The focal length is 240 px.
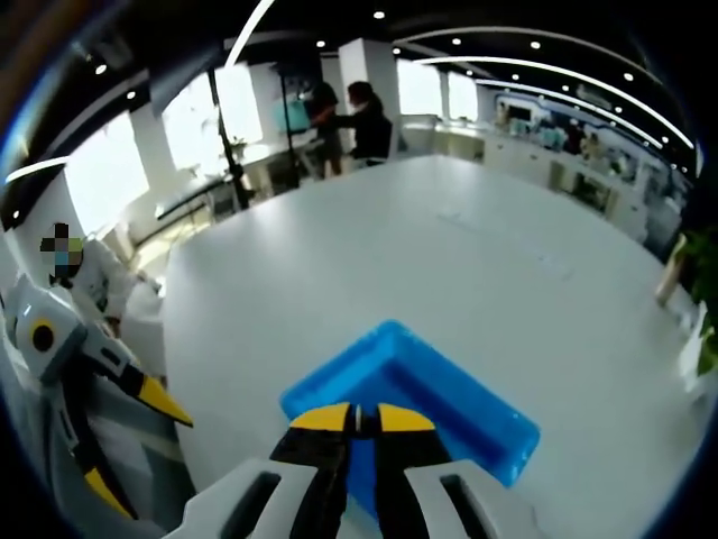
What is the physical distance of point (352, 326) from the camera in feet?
0.926

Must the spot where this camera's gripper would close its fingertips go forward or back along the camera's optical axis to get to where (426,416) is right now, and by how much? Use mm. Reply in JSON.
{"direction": "forward", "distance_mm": 64}

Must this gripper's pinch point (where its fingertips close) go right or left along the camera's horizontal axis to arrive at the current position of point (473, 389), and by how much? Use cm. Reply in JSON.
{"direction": "right", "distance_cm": 8.4}

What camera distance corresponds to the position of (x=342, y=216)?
0.516 metres

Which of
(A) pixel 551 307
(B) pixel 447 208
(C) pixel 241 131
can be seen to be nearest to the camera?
(A) pixel 551 307

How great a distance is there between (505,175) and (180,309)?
1096 mm

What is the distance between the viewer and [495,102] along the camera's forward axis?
3.526 metres

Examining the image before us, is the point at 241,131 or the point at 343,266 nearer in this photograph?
the point at 343,266

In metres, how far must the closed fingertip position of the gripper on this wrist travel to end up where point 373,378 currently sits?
0.103

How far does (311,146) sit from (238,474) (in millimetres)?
2340

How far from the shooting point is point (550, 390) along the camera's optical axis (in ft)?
0.596

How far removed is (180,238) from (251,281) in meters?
3.137

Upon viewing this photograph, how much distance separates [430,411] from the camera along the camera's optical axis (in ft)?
0.631

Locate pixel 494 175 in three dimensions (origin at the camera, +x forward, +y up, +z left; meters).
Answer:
(0.731, 0.425, -0.502)

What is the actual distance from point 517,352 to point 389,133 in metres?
1.686

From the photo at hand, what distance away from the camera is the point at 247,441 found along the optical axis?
0.588 ft

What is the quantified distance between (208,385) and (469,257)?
422 millimetres

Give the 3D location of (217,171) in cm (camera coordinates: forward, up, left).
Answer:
(69.0, 43.4, 53.8)

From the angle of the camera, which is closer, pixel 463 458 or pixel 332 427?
pixel 332 427

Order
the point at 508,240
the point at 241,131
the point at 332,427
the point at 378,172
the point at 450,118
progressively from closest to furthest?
the point at 332,427
the point at 508,240
the point at 378,172
the point at 241,131
the point at 450,118

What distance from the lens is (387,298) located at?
31.2cm

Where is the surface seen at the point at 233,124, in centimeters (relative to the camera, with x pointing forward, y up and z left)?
(272.0, 260.5, 203.3)

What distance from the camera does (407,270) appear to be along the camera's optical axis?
13.85 inches

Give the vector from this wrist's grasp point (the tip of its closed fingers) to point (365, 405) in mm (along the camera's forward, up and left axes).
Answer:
(78, -48, 1)

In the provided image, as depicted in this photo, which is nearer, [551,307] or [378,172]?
[551,307]

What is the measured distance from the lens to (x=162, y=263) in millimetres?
2041

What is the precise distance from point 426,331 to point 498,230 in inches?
12.20
